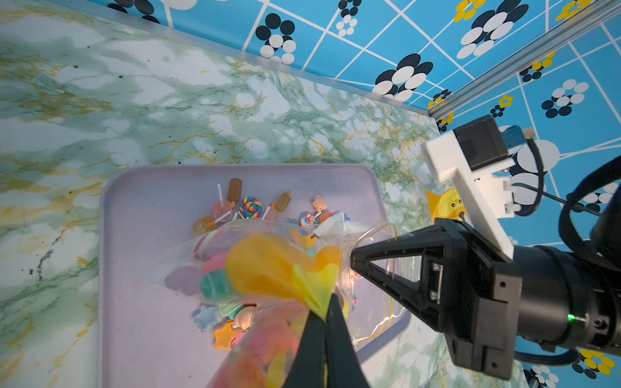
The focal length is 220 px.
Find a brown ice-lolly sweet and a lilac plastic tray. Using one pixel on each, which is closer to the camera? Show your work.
Brown ice-lolly sweet: pixel (234, 196), depth: about 27.3 cm
Lilac plastic tray: pixel (156, 350), depth: about 19.7 cm
Depths: 19.7 < 27.3
Closer: lilac plastic tray
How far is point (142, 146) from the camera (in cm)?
24.1
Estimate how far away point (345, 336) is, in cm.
6.8
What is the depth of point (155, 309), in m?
0.205
